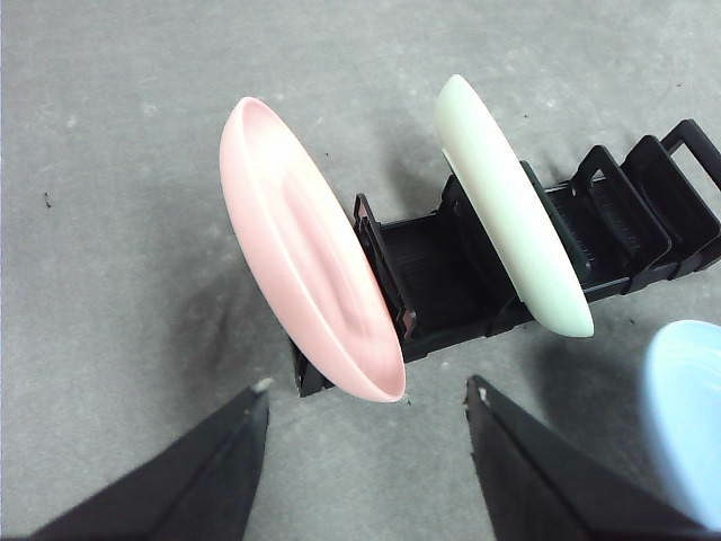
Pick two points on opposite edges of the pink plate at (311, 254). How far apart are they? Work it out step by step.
Actual span: about 16.5 cm
Opposite edges: (232, 111), (377, 401)
Apparent span = sqrt((377 - 232)^2 + (401 - 111)^2) = 324 px
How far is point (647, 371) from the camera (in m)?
0.338
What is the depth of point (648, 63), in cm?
63.2
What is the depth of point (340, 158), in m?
0.484
